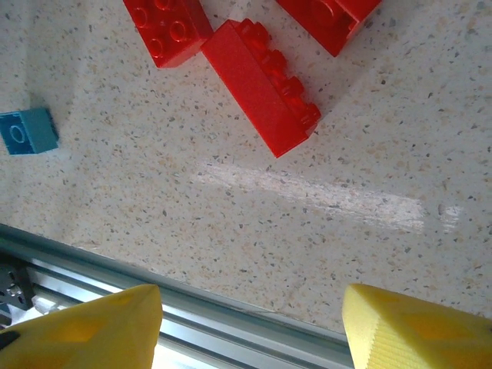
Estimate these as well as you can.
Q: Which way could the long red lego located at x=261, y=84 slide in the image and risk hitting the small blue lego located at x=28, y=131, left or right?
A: Left
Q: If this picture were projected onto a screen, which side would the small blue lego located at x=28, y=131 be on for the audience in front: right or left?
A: Left
